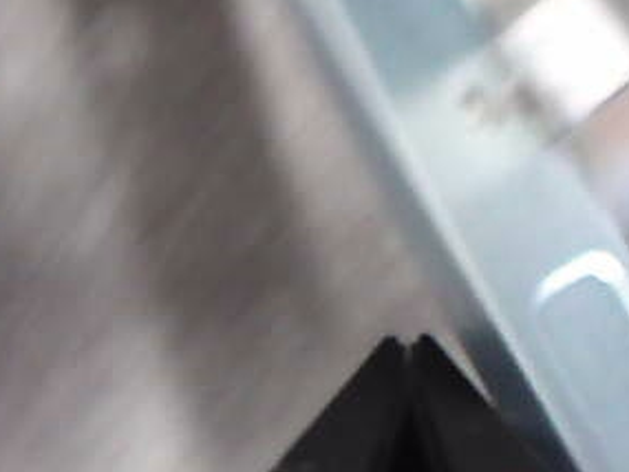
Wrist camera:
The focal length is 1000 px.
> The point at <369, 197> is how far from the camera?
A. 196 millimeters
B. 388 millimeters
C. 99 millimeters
A
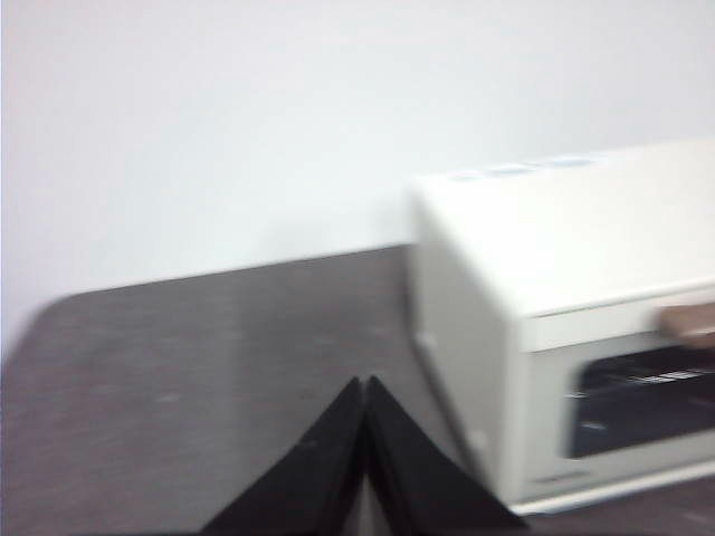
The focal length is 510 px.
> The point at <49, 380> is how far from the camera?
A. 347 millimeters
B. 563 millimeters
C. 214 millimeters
B
